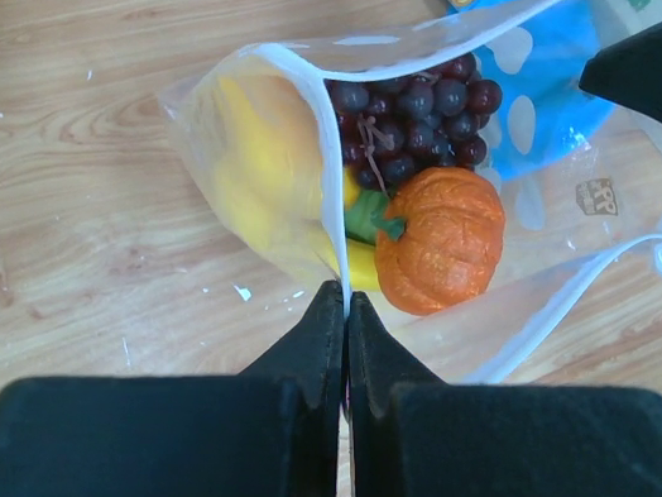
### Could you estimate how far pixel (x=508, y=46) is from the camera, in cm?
36.4

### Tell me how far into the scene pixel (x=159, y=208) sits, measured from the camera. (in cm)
36.5

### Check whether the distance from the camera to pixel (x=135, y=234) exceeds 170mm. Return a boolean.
true

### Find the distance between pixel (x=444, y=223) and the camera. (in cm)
23.7

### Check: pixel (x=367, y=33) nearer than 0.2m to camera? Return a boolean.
false

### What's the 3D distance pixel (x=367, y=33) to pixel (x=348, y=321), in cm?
33.5

